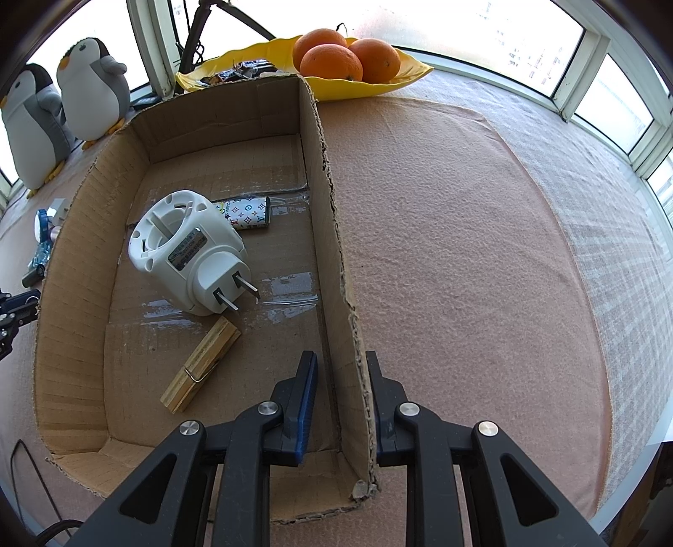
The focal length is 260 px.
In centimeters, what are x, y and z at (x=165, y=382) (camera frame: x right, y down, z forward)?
(-9.7, 5.1, 11.8)

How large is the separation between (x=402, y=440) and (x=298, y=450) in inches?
1.23

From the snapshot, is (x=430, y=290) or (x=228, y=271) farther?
(x=430, y=290)

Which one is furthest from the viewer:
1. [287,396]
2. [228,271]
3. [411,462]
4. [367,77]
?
[367,77]

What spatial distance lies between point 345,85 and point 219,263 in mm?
205

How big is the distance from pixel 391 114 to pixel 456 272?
191mm

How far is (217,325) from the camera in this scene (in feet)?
0.390

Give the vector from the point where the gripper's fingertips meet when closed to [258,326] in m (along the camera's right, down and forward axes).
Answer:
(-0.043, -0.019, 0.005)

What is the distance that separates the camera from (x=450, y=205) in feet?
0.584

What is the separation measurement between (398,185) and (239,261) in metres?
0.133

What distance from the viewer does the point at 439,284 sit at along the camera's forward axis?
0.153 m

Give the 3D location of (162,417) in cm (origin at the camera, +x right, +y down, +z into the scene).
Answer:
(-9.9, 7.1, 11.1)

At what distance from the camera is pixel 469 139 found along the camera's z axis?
220mm

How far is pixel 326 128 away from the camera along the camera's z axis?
20.7cm

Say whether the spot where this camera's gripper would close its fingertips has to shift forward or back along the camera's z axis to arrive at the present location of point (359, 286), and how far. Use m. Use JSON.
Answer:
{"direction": "forward", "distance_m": 0.020}

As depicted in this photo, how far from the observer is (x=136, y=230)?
108mm

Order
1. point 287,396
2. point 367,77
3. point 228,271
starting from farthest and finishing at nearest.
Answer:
point 367,77, point 228,271, point 287,396

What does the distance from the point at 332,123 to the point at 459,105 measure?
0.692 feet

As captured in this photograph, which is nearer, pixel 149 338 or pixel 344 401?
pixel 344 401

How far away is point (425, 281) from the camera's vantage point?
153 mm

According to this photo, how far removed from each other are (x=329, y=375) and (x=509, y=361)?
0.117 m

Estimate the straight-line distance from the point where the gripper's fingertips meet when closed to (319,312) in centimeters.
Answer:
3.0

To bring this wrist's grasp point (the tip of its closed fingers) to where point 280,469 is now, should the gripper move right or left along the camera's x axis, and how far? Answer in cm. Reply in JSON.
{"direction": "left", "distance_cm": 2.9}

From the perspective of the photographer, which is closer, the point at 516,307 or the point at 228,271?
the point at 228,271

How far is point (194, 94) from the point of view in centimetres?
13.9

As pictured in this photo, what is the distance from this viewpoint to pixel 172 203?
0.114m

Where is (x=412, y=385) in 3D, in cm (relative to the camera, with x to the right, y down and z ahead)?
(4.2, 5.0, 13.0)
